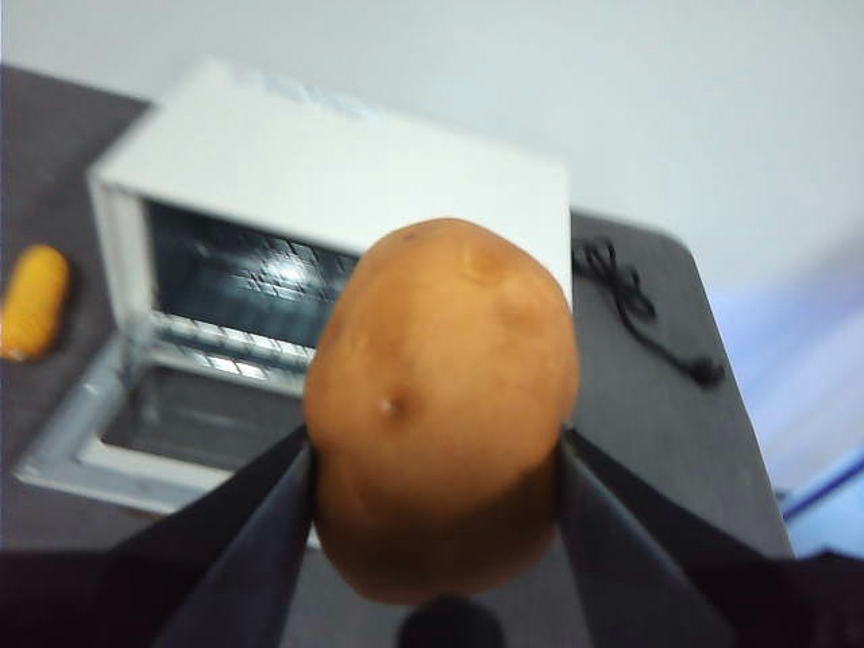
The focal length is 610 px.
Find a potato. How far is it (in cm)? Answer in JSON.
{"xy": [442, 384], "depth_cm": 10.5}
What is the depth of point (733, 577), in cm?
7.0
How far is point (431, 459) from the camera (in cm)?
10.4
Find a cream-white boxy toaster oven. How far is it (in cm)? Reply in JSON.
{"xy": [240, 201], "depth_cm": 44.2}
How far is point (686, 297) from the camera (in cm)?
87.5
